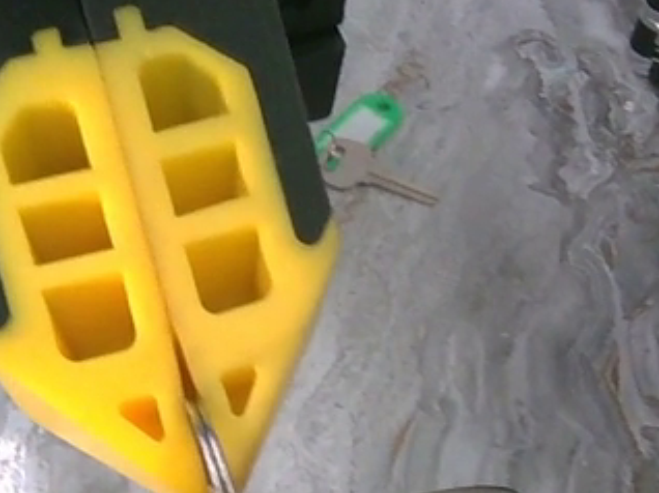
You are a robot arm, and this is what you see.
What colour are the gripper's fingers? The gripper's fingers are yellow.
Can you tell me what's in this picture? A gripper with hollowed-out fingers is holding something thin and metallic above a grey marbled surface, where a key with a green-edged tag lies.
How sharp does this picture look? Rather soft and slightly blurry.
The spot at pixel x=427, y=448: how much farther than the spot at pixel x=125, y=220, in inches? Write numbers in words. Seven inches.
